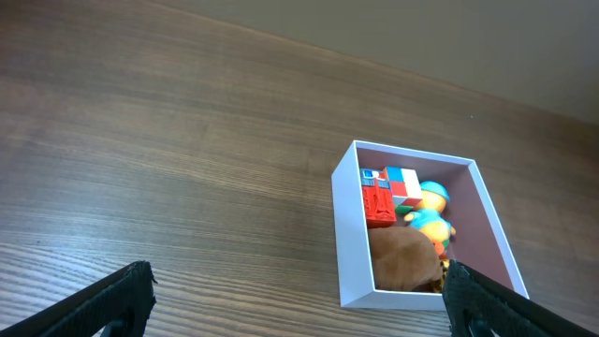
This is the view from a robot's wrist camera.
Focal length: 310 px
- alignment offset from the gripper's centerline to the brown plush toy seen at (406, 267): 4.6 inches to the right and 6.6 inches down
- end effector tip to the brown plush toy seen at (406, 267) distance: 10.6 inches
